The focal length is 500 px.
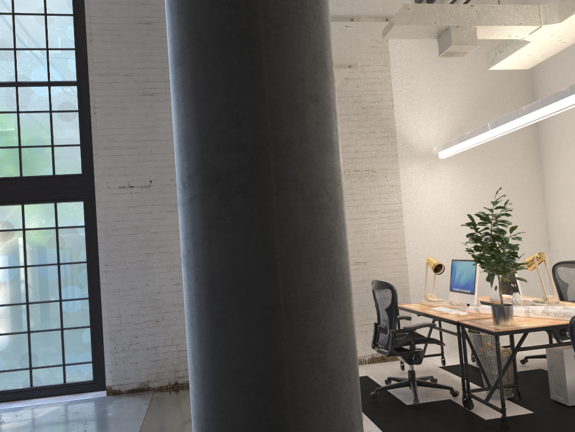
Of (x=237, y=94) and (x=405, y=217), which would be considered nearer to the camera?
(x=237, y=94)

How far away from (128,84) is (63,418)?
3.61 m

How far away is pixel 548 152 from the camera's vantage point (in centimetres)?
640

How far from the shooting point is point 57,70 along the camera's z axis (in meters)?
5.90

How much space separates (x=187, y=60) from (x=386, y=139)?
505 cm

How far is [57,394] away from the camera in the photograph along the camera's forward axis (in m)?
5.63

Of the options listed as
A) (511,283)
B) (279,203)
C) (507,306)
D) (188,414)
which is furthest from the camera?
(511,283)

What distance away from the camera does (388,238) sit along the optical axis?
20.1ft

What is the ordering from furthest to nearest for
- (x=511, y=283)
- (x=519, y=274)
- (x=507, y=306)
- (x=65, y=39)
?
(x=519, y=274)
(x=65, y=39)
(x=511, y=283)
(x=507, y=306)

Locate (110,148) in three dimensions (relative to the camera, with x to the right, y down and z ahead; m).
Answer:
(-2.00, -0.85, 5.64)

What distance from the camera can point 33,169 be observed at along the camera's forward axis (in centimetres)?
579

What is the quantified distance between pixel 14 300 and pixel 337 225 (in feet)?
17.7

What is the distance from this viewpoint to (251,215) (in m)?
1.33

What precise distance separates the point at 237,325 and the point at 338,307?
11.5 inches

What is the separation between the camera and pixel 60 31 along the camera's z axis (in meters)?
5.93

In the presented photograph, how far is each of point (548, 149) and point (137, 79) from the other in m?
5.17

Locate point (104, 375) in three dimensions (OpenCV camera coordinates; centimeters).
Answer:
(-211, 174, 573)

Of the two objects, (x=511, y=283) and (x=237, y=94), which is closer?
(x=237, y=94)

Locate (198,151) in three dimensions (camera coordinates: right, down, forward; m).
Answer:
(-0.25, -0.20, 1.39)

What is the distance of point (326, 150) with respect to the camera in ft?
4.72

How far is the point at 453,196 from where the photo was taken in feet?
20.7

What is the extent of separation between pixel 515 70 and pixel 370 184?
100 inches

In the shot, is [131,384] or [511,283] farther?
[131,384]
